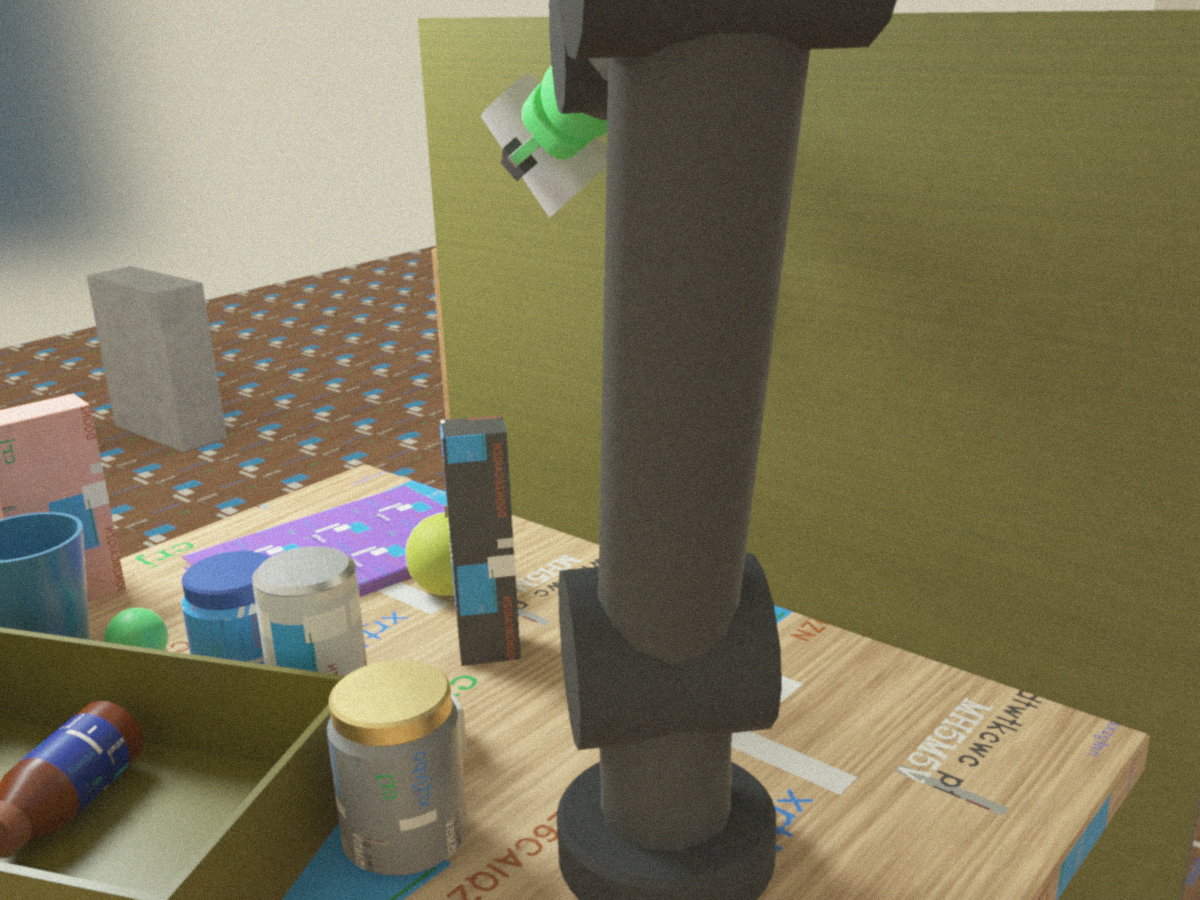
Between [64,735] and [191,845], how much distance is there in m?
0.109

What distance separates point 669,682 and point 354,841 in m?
0.219

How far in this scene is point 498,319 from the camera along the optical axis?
126.6cm

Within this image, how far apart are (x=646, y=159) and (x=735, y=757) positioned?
46.5cm

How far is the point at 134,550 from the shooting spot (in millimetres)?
3209

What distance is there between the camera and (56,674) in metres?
0.802

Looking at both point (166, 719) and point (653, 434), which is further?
point (166, 719)

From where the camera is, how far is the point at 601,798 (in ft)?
2.202

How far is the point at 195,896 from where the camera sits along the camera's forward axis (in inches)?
22.90

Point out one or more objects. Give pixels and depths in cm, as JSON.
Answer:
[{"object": "bottle", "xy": [66, 773], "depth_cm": 70.8}, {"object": "jar", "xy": [397, 767], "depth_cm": 64.5}]

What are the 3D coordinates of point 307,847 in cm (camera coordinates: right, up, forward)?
(-16.9, -22.9, 68.7)

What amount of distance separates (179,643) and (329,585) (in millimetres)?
243

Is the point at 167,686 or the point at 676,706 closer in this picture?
the point at 676,706

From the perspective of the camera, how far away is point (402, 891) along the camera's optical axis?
0.666 metres

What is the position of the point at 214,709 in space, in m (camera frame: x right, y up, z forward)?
(-0.250, -0.168, 0.772)

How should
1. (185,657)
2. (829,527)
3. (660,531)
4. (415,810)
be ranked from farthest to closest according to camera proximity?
(829,527) → (185,657) → (415,810) → (660,531)

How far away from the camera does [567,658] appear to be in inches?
25.04

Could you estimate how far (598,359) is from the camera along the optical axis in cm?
118.9
